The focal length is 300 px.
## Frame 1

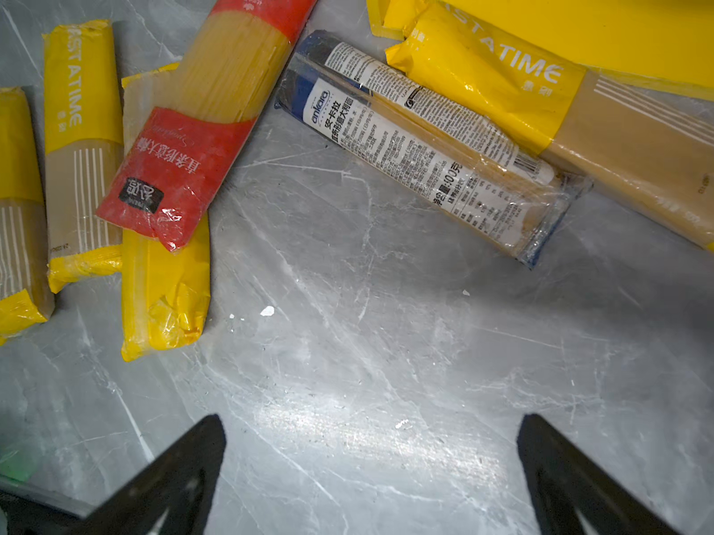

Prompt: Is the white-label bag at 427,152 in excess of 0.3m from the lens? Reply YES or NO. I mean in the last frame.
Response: NO.

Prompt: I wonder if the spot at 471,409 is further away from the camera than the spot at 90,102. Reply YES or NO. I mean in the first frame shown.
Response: NO.

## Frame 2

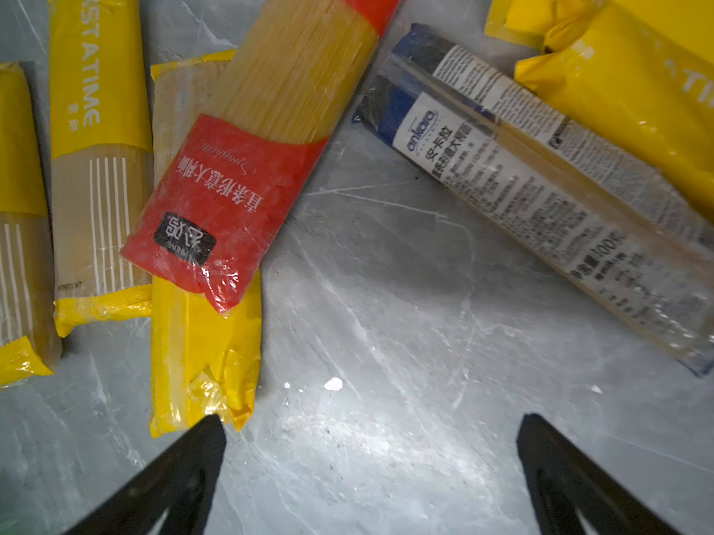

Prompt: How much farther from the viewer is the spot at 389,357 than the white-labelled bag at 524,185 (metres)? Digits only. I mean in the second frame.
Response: 0.037

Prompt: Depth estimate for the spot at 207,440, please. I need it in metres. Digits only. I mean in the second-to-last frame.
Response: 0.092

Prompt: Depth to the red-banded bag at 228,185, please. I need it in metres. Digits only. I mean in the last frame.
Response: 0.188

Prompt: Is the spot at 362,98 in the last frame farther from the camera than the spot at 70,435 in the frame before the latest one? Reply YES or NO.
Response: NO.

